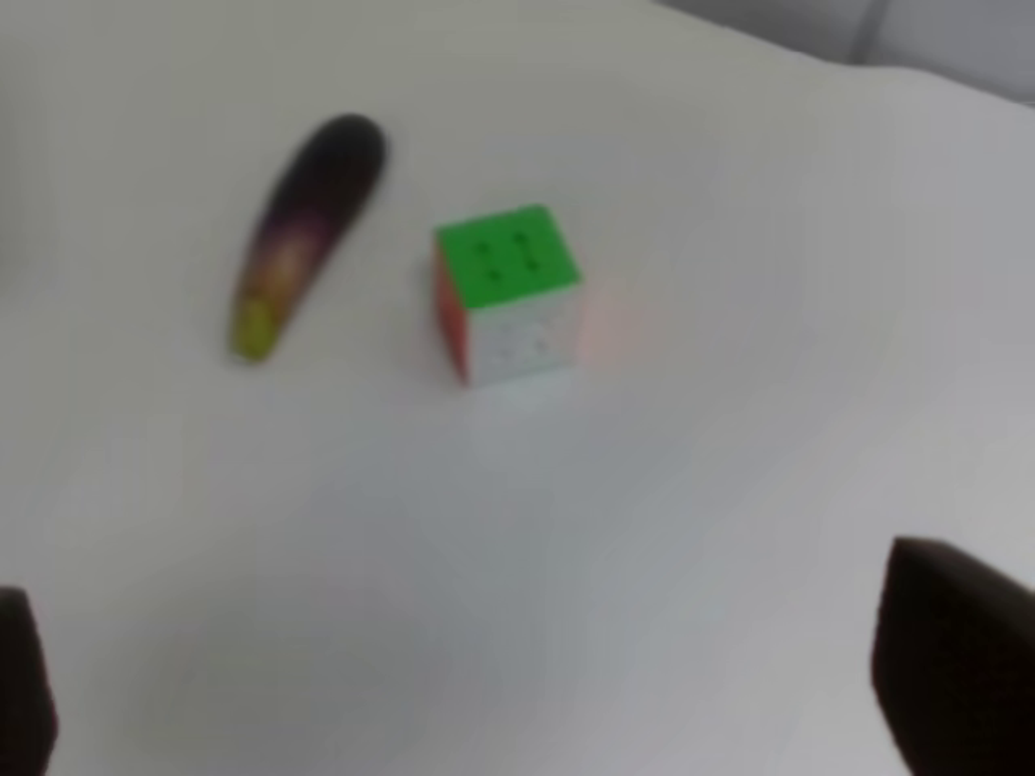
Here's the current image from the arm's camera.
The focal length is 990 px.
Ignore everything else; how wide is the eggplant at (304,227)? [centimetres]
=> About 3.6cm.
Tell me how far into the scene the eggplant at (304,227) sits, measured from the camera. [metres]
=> About 0.468m.
